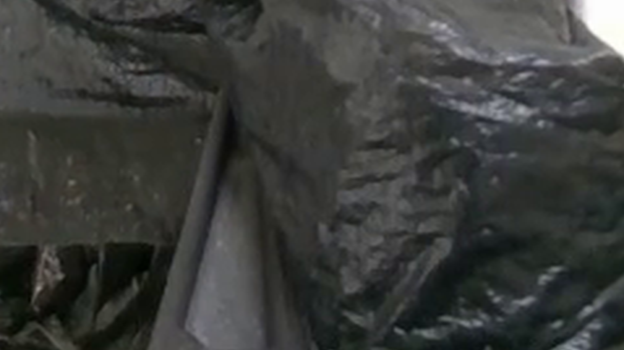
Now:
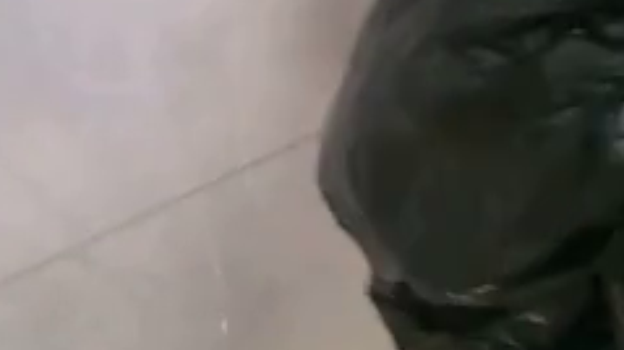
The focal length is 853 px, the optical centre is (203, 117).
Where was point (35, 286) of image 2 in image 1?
out of view
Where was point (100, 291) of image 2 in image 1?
out of view
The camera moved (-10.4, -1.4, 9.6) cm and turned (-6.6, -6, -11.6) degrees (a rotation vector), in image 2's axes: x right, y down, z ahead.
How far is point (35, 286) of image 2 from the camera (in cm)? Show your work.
In image 1: out of view, so can't triangulate
Estimated depth ≈ 43.9 cm
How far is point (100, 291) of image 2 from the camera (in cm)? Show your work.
In image 1: out of view, so can't triangulate
Estimated depth ≈ 44.1 cm
